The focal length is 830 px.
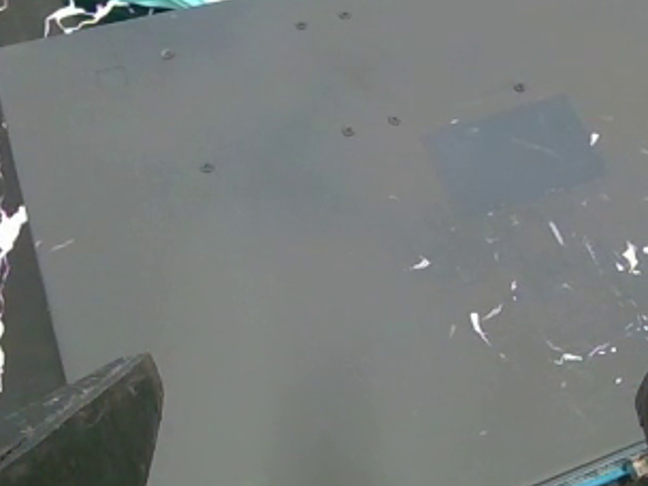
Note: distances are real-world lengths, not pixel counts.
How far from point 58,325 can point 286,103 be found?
0.146 metres

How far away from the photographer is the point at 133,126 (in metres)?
0.397

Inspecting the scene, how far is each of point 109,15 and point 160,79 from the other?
10.3 centimetres

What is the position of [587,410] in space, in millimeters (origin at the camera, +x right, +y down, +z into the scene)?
(108, 69, 328)

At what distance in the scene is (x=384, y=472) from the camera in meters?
0.316

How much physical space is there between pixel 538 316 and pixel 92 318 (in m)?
0.185

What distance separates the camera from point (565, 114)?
0.405 meters

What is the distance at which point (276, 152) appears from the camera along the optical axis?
0.391 m

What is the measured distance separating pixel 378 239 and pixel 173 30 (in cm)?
15.4

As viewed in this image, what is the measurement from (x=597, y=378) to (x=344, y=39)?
0.690 ft

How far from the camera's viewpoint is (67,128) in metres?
0.395

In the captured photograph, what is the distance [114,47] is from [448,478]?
0.852ft

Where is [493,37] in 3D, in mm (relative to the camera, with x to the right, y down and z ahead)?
(89, -107, 430)

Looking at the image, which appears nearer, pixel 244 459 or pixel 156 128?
pixel 244 459

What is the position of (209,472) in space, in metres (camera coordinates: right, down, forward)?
(-0.042, 0.087, 0.317)

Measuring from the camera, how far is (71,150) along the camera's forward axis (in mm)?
390

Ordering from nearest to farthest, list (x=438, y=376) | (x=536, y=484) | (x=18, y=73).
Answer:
1. (x=536, y=484)
2. (x=438, y=376)
3. (x=18, y=73)

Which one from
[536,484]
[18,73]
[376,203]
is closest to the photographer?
[536,484]

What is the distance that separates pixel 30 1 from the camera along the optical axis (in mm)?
494

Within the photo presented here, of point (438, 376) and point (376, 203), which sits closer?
point (438, 376)

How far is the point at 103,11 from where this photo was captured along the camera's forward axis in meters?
0.491

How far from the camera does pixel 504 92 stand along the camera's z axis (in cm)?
41.2

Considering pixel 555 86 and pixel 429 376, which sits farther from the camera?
pixel 555 86
